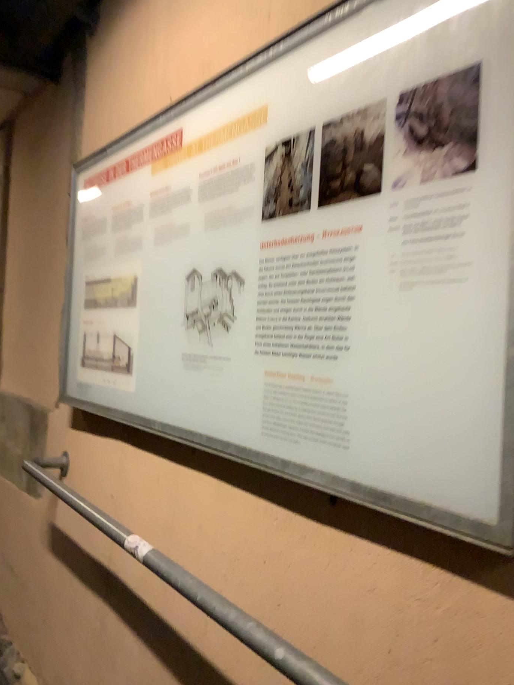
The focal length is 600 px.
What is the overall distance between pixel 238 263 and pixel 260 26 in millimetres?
566

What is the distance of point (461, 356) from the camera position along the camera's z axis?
0.85 m

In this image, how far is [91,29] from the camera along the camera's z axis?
237 centimetres

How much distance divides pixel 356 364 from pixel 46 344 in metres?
2.25

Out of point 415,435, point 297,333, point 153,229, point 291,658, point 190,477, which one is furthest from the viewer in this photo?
point 153,229

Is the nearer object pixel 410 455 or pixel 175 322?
pixel 410 455

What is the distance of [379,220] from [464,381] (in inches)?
12.3

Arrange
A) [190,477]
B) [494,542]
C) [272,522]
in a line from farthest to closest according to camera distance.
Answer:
[190,477], [272,522], [494,542]

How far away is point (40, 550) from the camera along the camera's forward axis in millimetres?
2580

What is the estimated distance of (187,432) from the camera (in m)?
1.53

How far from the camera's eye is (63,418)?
2.52m

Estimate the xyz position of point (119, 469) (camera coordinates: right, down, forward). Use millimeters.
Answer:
(-437, 403, 1915)

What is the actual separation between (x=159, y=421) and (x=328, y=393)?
2.33ft

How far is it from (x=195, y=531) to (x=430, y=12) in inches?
47.8

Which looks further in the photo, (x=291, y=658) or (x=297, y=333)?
(x=297, y=333)

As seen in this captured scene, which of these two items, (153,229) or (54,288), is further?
(54,288)

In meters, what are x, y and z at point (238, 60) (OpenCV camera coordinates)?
(-0.05, -0.73, 1.52)

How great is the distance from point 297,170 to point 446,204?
0.39 meters

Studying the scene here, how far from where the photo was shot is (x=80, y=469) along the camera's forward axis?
7.45ft

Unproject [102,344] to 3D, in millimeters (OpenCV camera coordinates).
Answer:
(-524, 9, 2034)

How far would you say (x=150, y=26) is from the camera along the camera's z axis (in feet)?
6.27

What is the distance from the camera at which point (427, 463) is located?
35.3 inches

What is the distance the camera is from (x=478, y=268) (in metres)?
0.84
